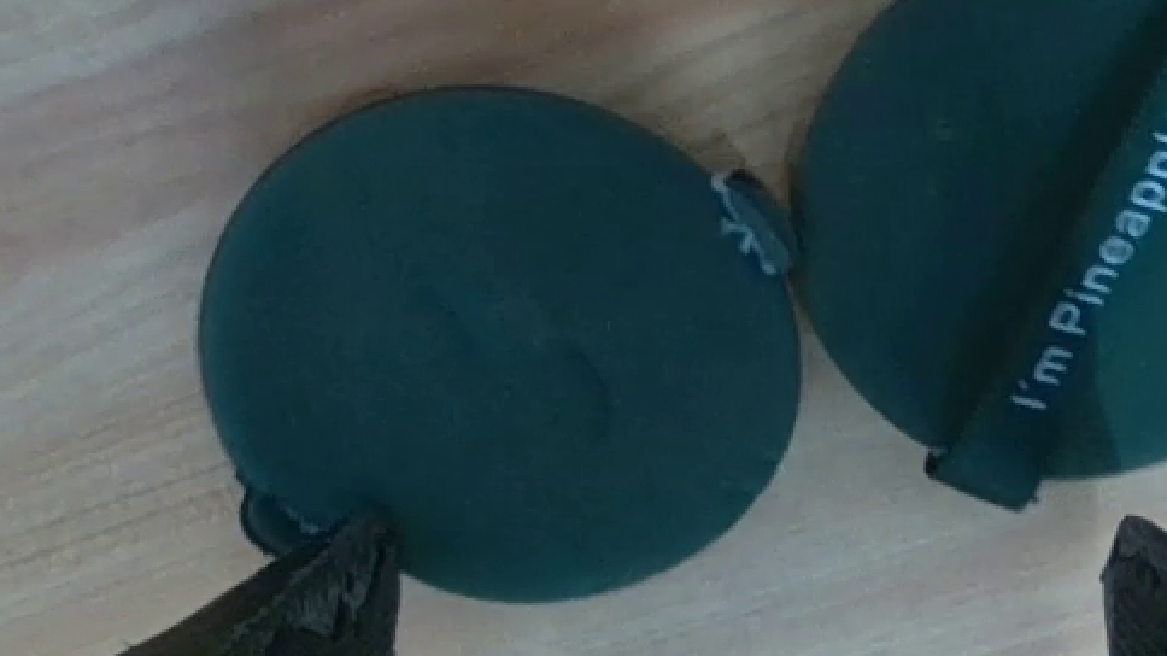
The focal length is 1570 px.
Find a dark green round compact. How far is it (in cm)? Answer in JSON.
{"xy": [495, 307], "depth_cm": 13.6}
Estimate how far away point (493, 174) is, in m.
0.131
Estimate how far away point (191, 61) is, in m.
0.130
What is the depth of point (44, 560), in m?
0.156
